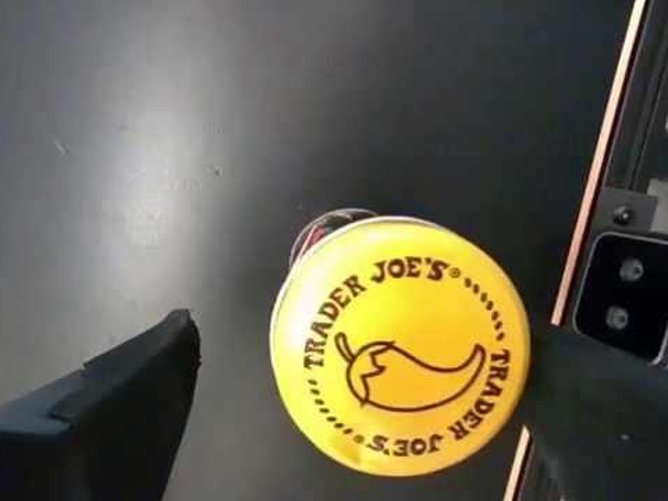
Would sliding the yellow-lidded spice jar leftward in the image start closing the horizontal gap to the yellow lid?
No

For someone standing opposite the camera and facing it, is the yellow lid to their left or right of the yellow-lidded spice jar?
Left

